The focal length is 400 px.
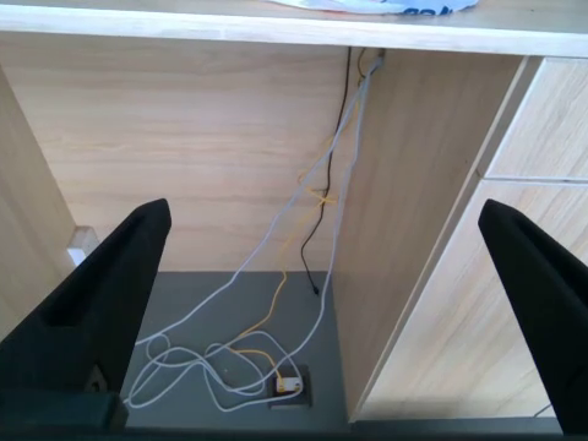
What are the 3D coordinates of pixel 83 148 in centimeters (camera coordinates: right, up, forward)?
(-48.6, 16.6, 96.3)

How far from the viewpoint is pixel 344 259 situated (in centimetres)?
105.1

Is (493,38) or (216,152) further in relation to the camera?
(216,152)

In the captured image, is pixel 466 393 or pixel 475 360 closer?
pixel 475 360

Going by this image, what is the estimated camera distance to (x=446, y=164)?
0.491 metres

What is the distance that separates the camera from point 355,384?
93.5 centimetres

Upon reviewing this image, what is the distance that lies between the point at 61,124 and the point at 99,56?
0.654 feet

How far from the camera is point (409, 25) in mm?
299

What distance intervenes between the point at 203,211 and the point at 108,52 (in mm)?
445

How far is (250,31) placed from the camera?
29.5 centimetres

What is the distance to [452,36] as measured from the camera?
30.4 cm

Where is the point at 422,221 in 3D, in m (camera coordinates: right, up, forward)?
(0.176, -0.001, 0.565)

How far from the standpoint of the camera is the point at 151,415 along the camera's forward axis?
1016 mm

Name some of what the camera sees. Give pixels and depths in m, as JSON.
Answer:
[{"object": "cabinet", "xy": [152, 123], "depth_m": 0.919}]

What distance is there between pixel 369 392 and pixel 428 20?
0.723m

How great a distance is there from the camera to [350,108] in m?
0.878

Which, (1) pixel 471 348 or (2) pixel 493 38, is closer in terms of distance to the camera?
(2) pixel 493 38

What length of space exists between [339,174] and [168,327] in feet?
2.102
